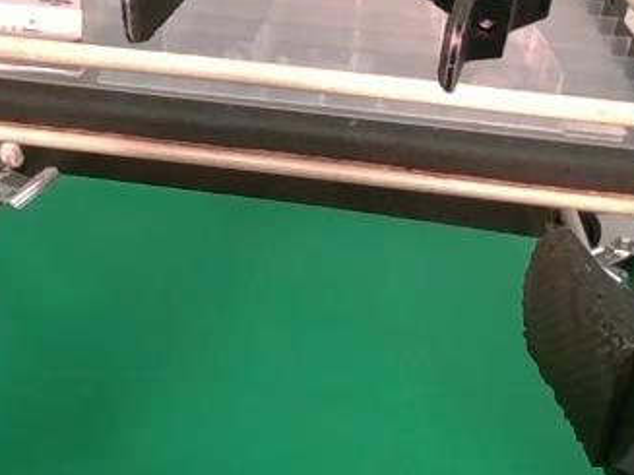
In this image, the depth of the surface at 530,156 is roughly 98.8 centimetres.
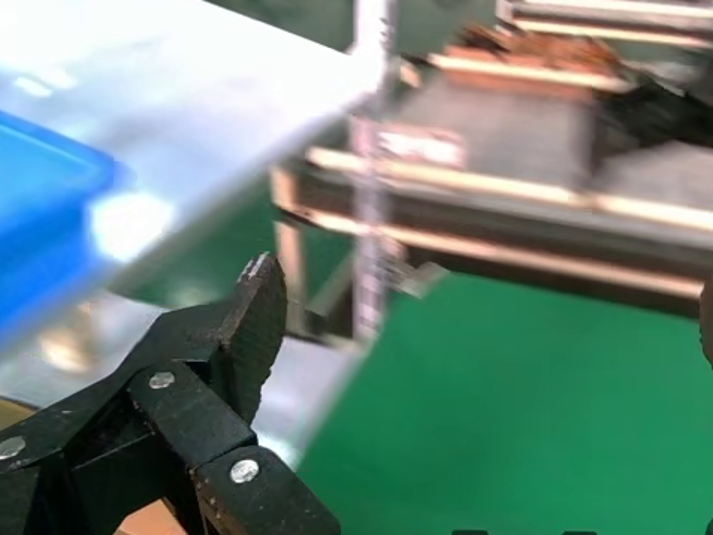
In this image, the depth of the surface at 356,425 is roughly 63.0 centimetres.
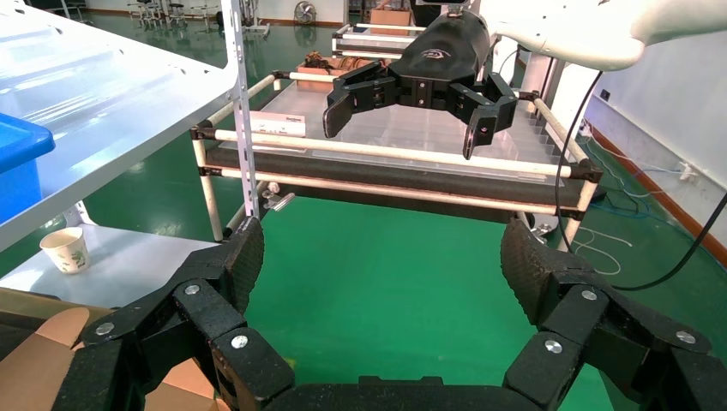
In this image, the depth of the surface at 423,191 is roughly 97.9 centimetres.
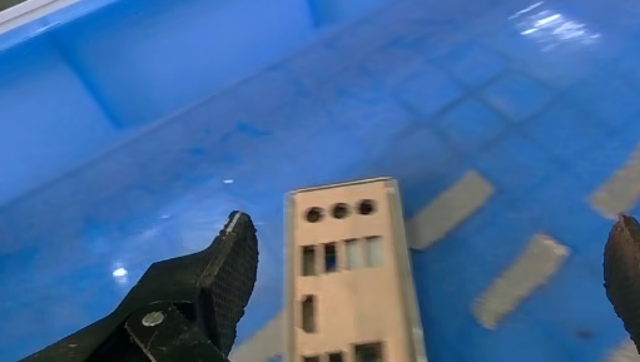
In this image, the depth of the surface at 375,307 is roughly 19.8 centimetres.
